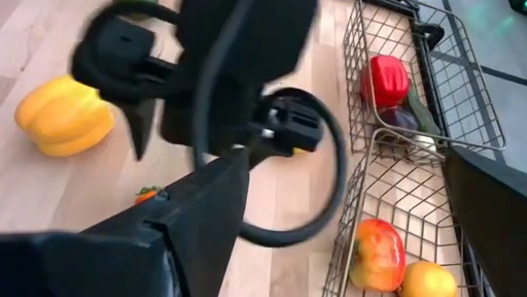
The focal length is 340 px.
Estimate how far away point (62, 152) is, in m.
0.35
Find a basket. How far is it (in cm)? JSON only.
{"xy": [428, 44], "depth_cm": 75.8}
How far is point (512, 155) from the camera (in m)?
1.97
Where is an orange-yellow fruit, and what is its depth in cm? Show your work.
Location: (64, 117)
Opposite edges: (39, 87), (91, 145)
Span in pixels = √((91 − 39)² + (145 − 87)²) = 78 px
True span ≈ 7.6 cm
Distance = focal length × true span / span in pixels = 340 × 7.6 / 78 = 33.1 cm
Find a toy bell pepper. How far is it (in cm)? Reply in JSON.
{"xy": [389, 76], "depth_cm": 54.7}
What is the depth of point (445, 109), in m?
0.66
